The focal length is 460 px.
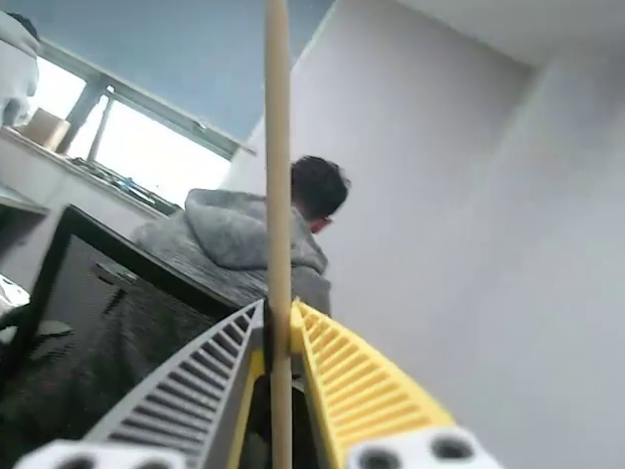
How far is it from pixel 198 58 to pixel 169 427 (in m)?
2.27

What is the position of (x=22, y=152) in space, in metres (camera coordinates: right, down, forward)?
(-1.290, -0.365, 2.009)

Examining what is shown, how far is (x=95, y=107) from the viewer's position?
6.933ft

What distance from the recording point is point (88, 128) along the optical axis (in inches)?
83.13

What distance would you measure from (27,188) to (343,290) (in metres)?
1.46

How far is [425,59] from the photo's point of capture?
6.568 ft

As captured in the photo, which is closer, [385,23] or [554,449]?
[554,449]

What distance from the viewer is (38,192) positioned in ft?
6.58

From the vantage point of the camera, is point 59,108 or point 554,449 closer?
point 554,449

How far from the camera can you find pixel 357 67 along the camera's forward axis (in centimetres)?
199.3

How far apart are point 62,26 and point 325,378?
2557mm

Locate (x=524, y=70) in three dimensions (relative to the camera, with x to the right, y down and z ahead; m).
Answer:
(0.909, -0.701, 1.983)

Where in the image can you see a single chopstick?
(277, 173)

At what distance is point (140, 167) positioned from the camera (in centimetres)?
214.3

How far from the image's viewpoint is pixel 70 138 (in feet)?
6.84

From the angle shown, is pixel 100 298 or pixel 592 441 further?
pixel 592 441

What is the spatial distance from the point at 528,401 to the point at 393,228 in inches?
33.91

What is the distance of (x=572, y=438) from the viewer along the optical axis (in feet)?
3.33
